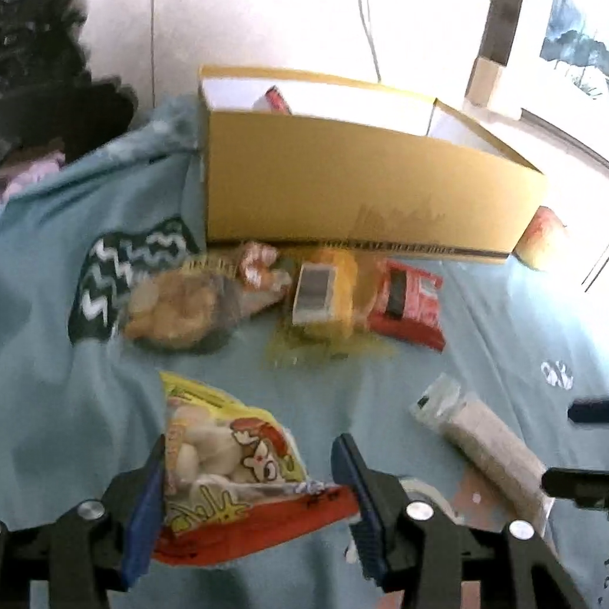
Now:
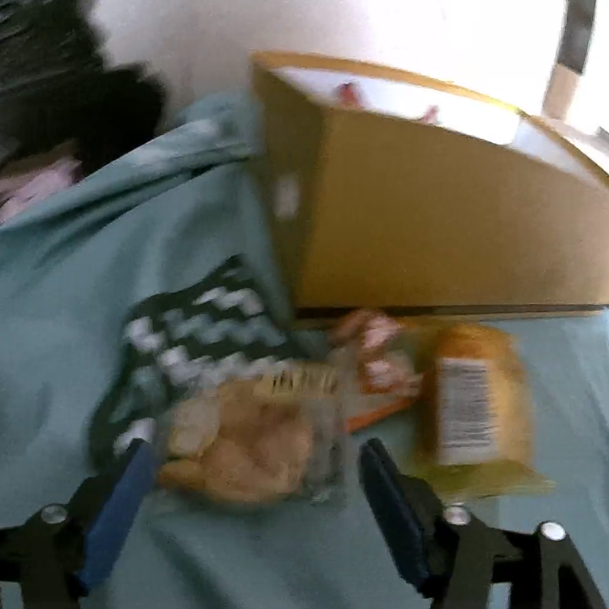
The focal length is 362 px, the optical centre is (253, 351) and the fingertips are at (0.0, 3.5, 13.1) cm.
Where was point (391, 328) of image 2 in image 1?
[269, 250]
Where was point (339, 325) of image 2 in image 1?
[234, 250]
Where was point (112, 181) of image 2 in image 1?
[90, 166]
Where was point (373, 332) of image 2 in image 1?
[251, 250]
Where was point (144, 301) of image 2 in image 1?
[109, 237]
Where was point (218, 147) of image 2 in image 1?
[170, 142]
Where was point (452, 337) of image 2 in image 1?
[318, 254]
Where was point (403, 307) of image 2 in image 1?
[295, 241]
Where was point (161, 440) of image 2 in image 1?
[123, 309]
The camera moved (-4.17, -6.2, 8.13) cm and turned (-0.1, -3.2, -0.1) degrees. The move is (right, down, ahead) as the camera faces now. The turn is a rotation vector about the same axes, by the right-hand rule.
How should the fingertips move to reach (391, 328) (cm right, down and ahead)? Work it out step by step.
In image 1: (269, 250)
Lens distortion: small
Without the rotation = (269, 250) rotated by (0.1, 3.2, 0.1) degrees = (290, 249)
Parallax in x = 290 − 391 = -101 px
Pixels from centre = 290 − 253 = 37 px
Depth = (focal length × move right − pixels from centre × move ahead) / parallax = (362 × (-4.17) − 37 × 8.13) / (-101) = (-1509.54 − 300.81) / (-101) = -1810.35 / (-101) = 17.9 cm
Right of the camera ≈ 7.3 cm
Down from the camera ≈ -1.2 cm
From the fingertips = (right, down, depth) − fingertips = (7.3, -1.2, 17.9) − (0.0, 3.5, 13.1) = (7.3, -4.7, 4.8) cm
Between the fingers? no
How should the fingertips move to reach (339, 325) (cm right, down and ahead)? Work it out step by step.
In image 1: (234, 250)
Lens distortion: small
Without the rotation = (234, 250) rotated by (0.1, 3.2, 0.1) degrees = (254, 249)
Parallax in x = 254 − 339 = -85 px
Pixels from centre = 254 − 253 = 1 px
Depth = (focal length × move right − pixels from centre × move ahead) / parallax = (362 × (-4.17) − 1 × 8.13) / (-85) = (-1509.54 − 8.13) / (-85) = -1517.67 / (-85) = 17.9 cm
Right of the camera = (x − centre x) × depth / focal length = (339 − 253) × 17.9 / 362 = 4.3 cm
Down from the camera = (y − centre y) × depth / focal length = (325 − 351) × 17.9 / 362 = -1.3 cm
From the fingertips = (right, down, depth) − fingertips = (4.3, -1.3, 17.9) − (0.0, 3.5, 13.1) = (4.3, -4.8, 4.8) cm
Between the fingers? no
